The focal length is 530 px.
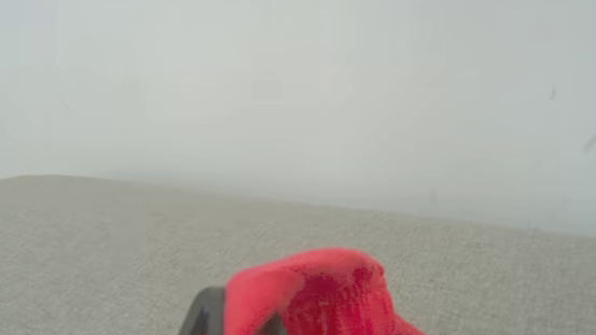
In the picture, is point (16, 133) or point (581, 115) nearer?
point (581, 115)

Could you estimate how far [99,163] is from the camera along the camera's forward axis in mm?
695

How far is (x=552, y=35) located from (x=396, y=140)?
0.466 ft

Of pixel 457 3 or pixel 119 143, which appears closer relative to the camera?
pixel 457 3

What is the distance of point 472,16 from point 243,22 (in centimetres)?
20.0

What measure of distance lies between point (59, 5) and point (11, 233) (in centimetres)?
29.8

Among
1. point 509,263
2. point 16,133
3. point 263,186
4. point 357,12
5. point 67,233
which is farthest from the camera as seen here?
point 16,133

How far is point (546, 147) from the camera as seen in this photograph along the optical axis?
0.450m

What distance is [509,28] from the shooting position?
430 mm

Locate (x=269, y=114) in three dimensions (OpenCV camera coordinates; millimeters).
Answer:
(-28, -51, 549)

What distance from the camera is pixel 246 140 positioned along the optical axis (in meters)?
0.576

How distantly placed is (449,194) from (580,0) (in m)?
0.174

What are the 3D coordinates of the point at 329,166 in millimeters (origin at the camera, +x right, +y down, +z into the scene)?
(31, 0, 543)

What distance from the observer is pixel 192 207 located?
422 mm

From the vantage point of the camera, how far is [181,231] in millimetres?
381

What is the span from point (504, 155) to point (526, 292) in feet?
0.705

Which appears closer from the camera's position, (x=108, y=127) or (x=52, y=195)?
(x=52, y=195)

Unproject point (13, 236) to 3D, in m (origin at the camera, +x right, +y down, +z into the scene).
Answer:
(-0.235, 0.054, 0.419)

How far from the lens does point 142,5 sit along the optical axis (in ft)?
1.859

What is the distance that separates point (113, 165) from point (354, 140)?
332 mm

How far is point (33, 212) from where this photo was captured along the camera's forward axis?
459 millimetres

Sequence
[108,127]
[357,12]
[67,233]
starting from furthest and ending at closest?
[108,127]
[357,12]
[67,233]

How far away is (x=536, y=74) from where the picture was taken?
1.424ft
